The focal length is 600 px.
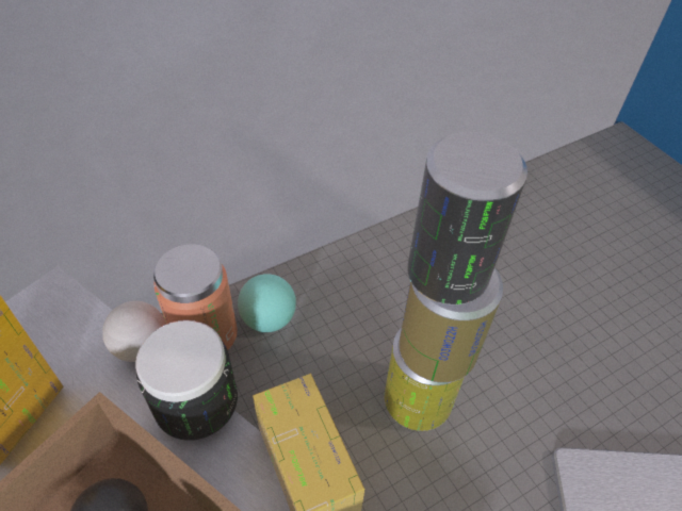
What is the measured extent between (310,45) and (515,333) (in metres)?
1.783

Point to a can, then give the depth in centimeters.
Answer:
[447, 333], 48.1 centimeters

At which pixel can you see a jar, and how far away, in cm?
(195,290), 58.6 cm

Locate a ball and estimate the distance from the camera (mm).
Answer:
(130,328), 628 mm

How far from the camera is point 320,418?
555 mm

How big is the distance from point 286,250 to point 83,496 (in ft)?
3.608

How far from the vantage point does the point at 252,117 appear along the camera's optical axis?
1.950m

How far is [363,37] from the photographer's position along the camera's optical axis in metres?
2.277

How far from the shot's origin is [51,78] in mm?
2058

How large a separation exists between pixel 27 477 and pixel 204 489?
15.9 centimetres

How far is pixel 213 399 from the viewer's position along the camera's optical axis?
572mm

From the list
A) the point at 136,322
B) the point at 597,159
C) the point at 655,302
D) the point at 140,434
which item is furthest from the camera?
the point at 597,159

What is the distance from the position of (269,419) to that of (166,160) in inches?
55.31

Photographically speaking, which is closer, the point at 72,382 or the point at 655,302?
the point at 72,382

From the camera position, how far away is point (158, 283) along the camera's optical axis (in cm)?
59.1

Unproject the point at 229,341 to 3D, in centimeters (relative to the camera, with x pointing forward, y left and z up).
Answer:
(67.5, 12.5, -9.6)

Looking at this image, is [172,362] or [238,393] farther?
[238,393]

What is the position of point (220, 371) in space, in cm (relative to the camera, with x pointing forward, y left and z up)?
(56.5, 11.4, -10.9)

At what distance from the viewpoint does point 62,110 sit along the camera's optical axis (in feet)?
6.391

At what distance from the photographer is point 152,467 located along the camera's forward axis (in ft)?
1.952
